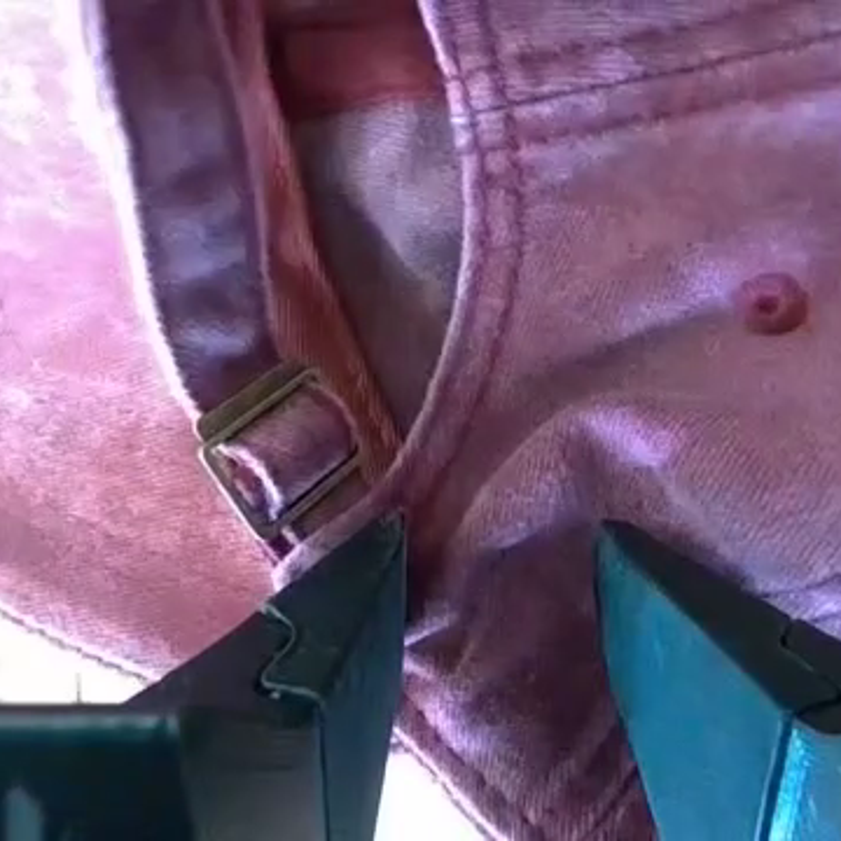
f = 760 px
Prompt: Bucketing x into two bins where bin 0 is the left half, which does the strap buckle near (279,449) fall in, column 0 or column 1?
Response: Column 0

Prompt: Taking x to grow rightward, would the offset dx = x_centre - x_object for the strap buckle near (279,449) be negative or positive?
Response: Positive

